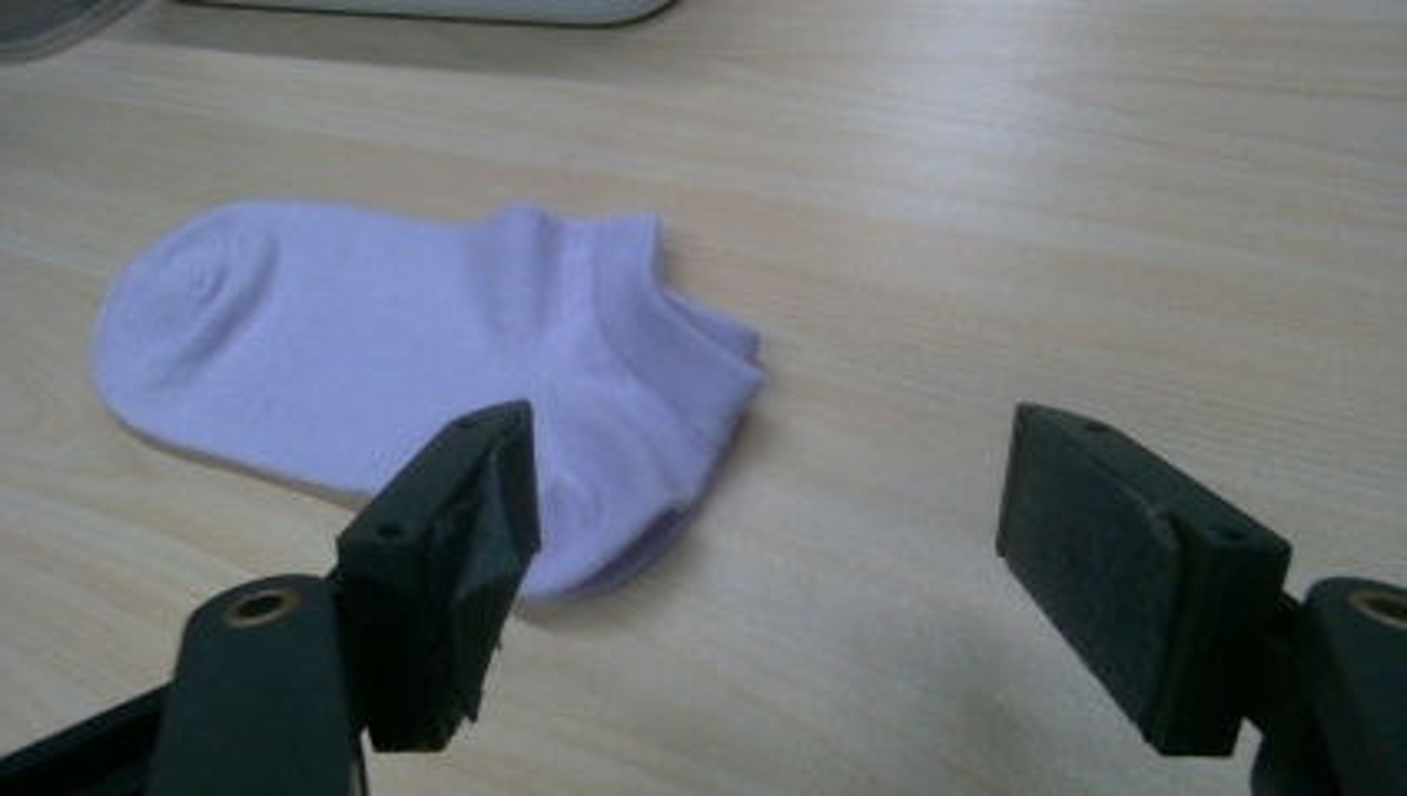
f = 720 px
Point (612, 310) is 15 mm above the table.
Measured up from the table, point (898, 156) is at 0 mm.
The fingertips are 38 mm off the table.
